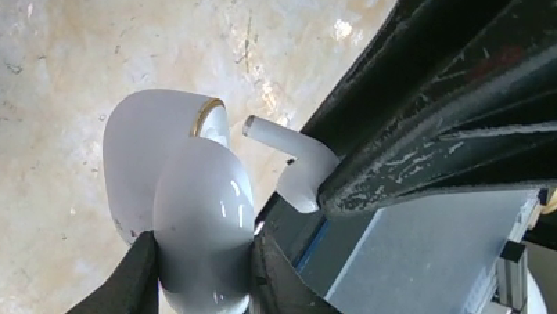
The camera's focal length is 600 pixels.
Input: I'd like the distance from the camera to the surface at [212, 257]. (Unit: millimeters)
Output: 131
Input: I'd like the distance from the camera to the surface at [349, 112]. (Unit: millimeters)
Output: 160
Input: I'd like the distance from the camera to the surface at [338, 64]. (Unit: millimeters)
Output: 388
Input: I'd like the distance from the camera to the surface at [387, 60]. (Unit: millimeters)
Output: 152
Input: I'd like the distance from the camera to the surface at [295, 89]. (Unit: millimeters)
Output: 357
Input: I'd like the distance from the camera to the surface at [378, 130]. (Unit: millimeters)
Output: 144
